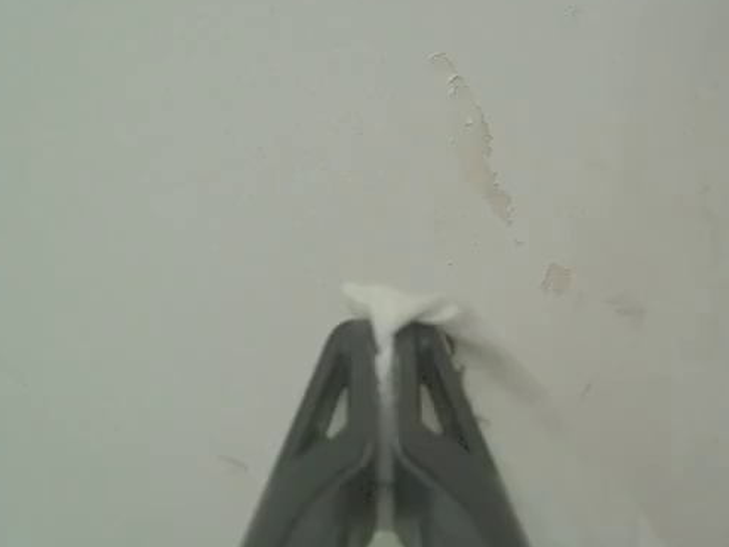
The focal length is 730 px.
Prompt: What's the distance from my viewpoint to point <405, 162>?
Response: 13.9 in

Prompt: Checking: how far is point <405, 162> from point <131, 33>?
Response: 5.5 in

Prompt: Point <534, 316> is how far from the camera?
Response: 14.2 in

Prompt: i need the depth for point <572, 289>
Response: 14.3 in

